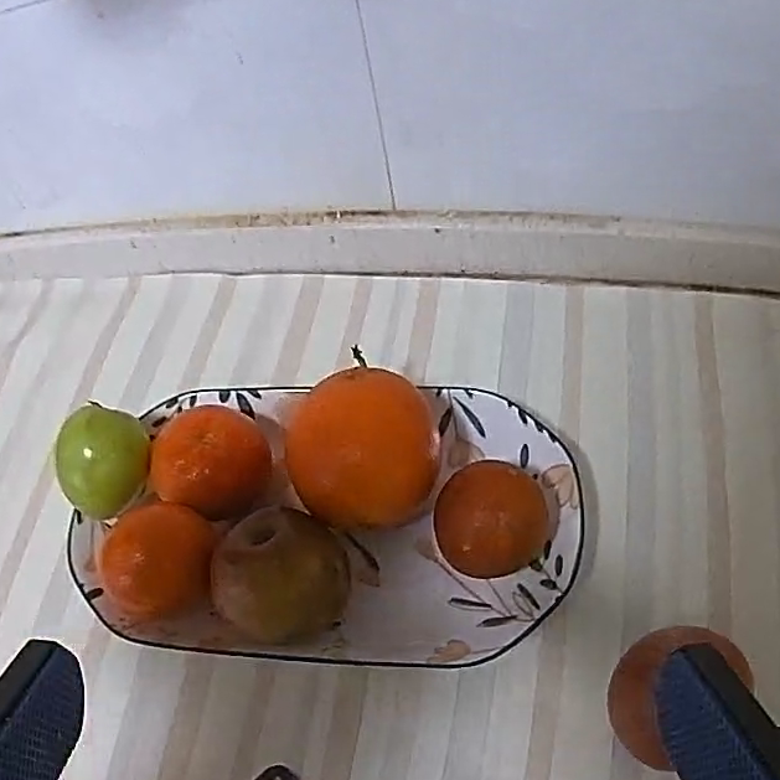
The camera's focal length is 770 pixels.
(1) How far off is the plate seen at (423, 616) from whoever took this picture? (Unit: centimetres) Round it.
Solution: 37
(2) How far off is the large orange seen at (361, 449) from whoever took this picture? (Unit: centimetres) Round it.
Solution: 35
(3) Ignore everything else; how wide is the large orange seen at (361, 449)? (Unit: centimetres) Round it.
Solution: 7
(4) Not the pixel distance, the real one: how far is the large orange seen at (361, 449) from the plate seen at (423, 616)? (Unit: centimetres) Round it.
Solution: 9
